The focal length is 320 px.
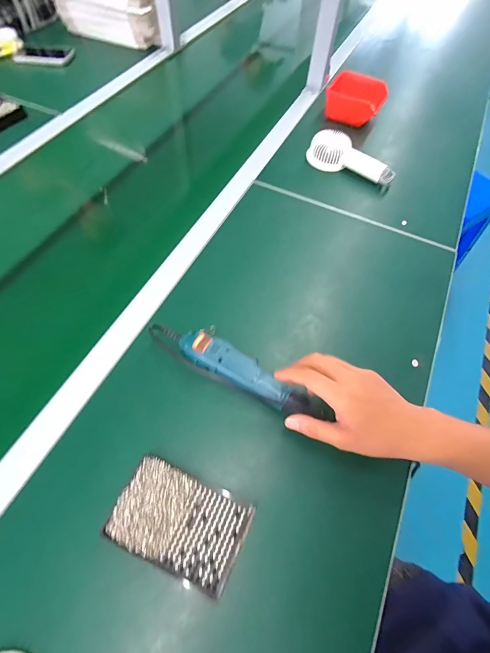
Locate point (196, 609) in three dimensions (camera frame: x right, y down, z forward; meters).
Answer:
(-0.049, 0.289, 0.329)

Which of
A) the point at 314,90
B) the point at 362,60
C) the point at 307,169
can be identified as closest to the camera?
the point at 307,169

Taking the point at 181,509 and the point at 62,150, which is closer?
the point at 181,509

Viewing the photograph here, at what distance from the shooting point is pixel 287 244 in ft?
1.869

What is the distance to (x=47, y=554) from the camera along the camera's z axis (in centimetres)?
33.5

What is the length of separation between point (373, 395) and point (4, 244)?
1041 millimetres

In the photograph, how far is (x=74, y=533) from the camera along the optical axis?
34.8 centimetres

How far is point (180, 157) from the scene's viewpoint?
115.2cm

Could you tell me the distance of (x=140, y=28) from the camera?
87.1 cm

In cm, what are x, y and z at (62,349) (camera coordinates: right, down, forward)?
(-35.5, 4.6, 62.6)

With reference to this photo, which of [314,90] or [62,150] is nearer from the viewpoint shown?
[314,90]

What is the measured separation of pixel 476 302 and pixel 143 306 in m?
1.389

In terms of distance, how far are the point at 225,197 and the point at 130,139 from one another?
0.745m

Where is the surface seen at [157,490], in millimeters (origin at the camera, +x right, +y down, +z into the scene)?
(-93, 175, 344)

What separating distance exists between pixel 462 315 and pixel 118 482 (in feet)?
4.562

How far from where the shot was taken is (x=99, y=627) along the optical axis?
1.023 feet

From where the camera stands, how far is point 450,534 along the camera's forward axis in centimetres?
94.0

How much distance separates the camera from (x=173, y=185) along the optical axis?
1.165m

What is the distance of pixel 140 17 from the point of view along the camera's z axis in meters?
0.846

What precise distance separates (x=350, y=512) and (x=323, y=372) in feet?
0.567

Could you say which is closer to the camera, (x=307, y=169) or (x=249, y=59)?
(x=307, y=169)

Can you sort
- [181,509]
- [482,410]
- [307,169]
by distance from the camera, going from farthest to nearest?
[482,410] > [307,169] > [181,509]

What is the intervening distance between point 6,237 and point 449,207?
1320 millimetres
